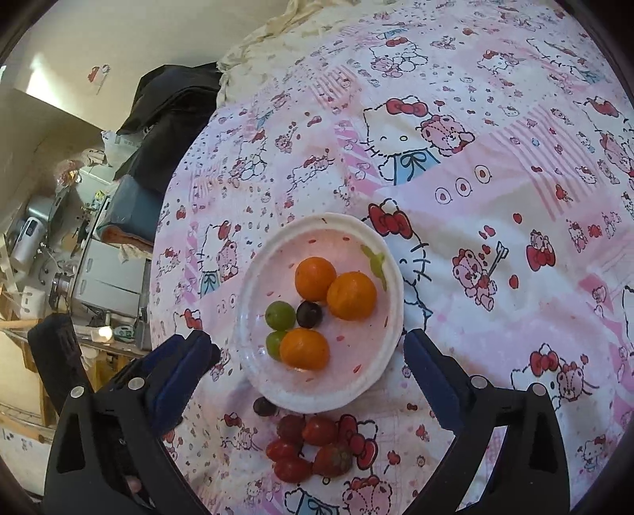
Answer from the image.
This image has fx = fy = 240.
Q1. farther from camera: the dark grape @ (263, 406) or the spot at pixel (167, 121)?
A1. For the dark grape @ (263, 406) versus the spot at pixel (167, 121), the deeper object is the spot at pixel (167, 121).

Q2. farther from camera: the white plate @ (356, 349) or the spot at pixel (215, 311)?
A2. For the white plate @ (356, 349) versus the spot at pixel (215, 311), the deeper object is the spot at pixel (215, 311).

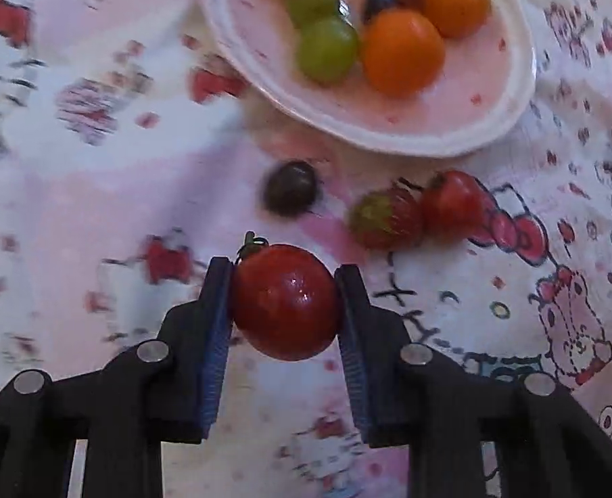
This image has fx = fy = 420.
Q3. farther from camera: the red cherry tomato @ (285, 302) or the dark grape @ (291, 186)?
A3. For the red cherry tomato @ (285, 302) versus the dark grape @ (291, 186), the deeper object is the dark grape.

